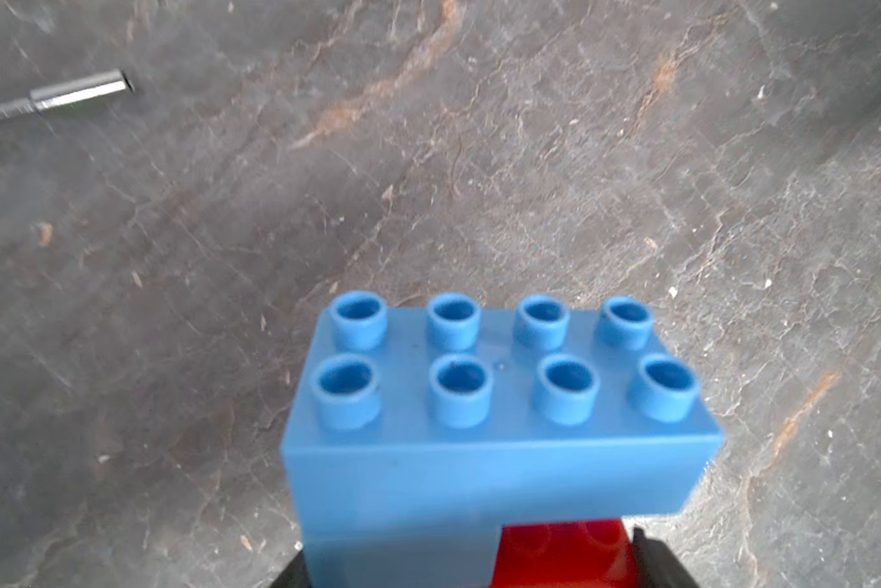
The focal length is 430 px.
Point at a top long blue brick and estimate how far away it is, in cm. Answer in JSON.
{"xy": [467, 416], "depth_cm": 6.2}
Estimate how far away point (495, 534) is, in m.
0.072
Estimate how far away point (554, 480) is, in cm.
6.7
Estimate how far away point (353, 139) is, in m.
0.196
